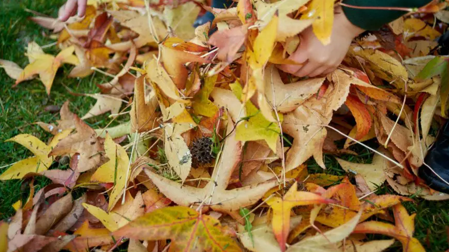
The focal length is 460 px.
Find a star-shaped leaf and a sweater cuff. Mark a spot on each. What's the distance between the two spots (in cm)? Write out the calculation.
Star-shaped leaf: pixel (215, 183), depth ≈ 48.8 cm
Sweater cuff: pixel (369, 14), depth ≈ 46.3 cm
Gap in the image plane ≈ 23.4 cm
Depth gap = 48.8 − 46.3 = 2.5 cm
Total distance = √(gap in the image plane² + depth gap²) = √(23.4² + 2.5²) = 23.5 cm
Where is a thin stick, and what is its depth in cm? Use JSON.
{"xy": [281, 131], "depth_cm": 47.2}
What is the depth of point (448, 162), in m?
0.53
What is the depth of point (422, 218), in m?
0.50
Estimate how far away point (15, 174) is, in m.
0.58
